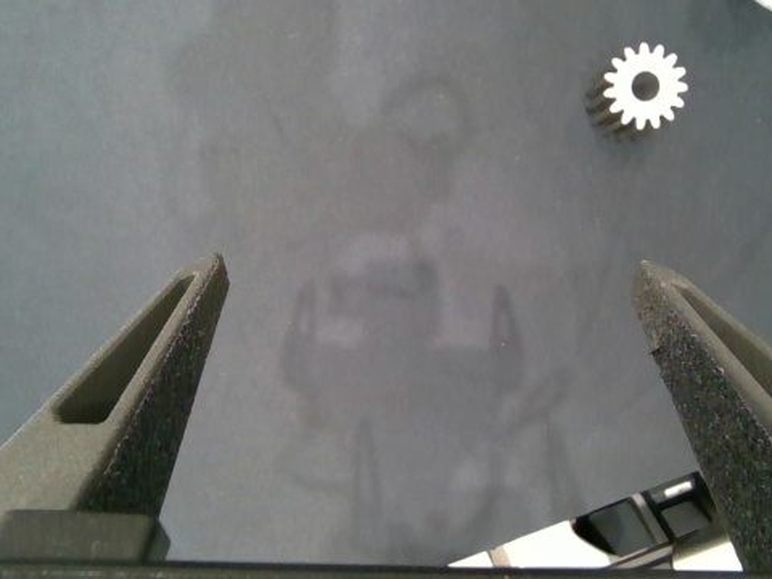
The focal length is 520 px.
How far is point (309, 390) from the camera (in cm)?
29.7
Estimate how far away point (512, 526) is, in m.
0.305
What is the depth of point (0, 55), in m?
0.280
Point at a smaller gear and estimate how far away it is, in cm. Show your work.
Pixel: (634, 97)
Endpoints: (609, 71), (672, 116)
Span in the image = sqrt((672 - 609)^2 + (116 - 71)^2) = 77 px
Real span: about 4.0 cm
Distance from the camera = focal length * real span / span in the image = 520 * 4.0 / 77 = 27.0 cm
